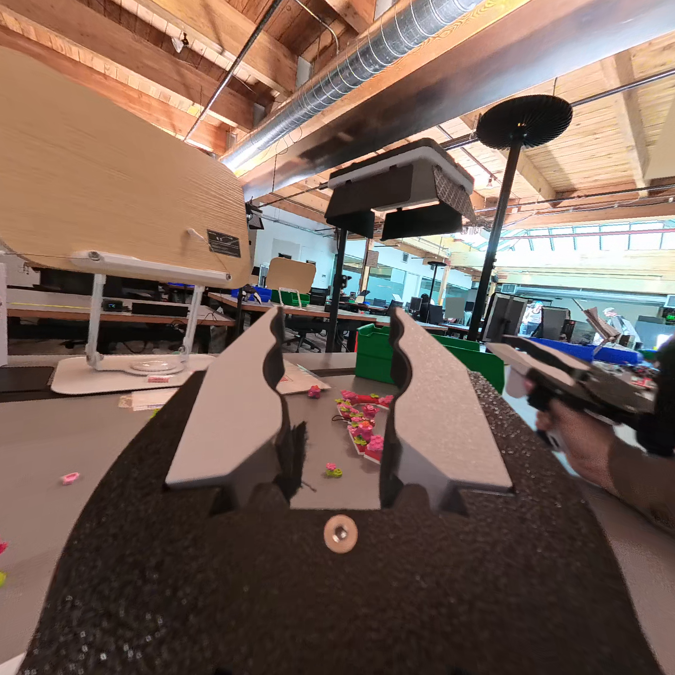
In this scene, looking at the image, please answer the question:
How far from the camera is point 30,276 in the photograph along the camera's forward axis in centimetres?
339.1

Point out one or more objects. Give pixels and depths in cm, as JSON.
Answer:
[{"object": "green bin", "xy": [372, 354], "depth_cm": 59.0}]

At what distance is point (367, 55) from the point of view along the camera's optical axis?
2.057 m

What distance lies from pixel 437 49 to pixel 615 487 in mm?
3049

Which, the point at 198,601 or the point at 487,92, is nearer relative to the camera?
the point at 198,601

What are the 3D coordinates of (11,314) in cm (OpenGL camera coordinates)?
(-130.7, 9.1, -113.5)

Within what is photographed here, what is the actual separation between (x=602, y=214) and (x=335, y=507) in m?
6.947

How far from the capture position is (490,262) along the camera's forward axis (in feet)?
4.968

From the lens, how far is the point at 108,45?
10.113ft

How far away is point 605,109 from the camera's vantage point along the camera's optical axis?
3.217 m

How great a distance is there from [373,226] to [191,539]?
835 mm

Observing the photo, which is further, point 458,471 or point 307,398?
point 307,398

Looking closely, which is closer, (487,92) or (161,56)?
(487,92)

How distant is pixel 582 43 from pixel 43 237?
2.573m

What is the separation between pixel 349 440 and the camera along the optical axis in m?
0.337

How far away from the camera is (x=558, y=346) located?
1548mm

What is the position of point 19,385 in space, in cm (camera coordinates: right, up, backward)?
(-38.3, -5.8, -34.1)

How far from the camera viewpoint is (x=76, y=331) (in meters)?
1.383
